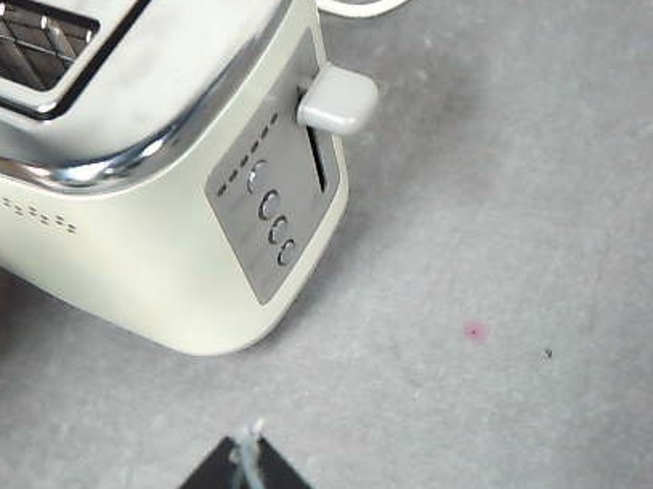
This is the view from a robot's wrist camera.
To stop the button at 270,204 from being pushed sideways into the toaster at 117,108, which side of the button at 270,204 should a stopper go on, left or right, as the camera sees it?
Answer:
Left
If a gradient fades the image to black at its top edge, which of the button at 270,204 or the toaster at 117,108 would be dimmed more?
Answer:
The toaster
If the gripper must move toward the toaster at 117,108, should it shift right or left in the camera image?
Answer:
Left
